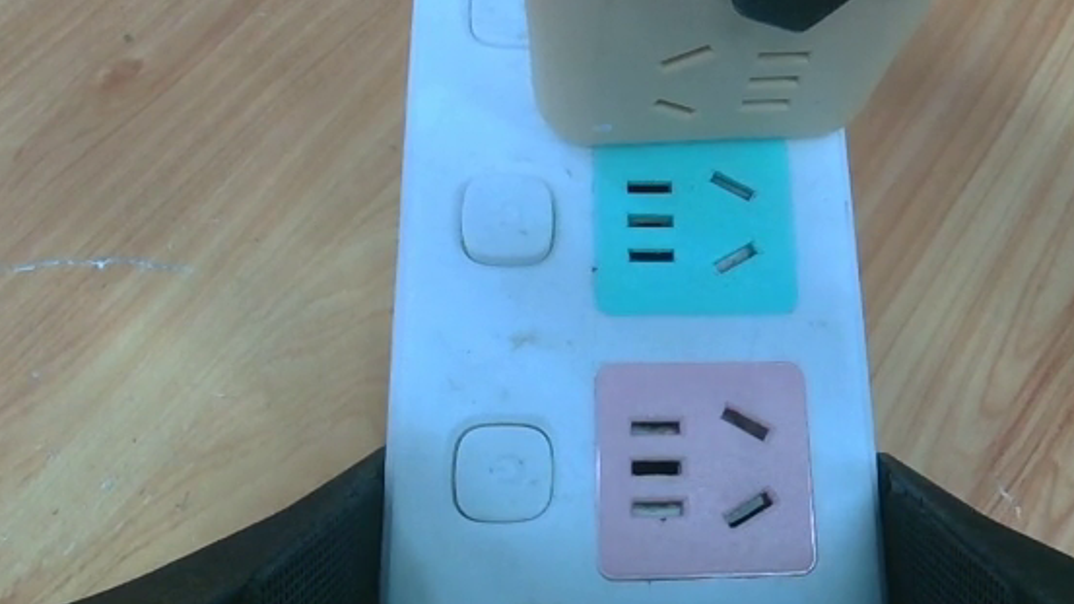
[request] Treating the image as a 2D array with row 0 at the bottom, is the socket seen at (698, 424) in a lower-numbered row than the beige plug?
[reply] yes
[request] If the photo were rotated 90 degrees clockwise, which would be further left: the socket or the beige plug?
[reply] the socket
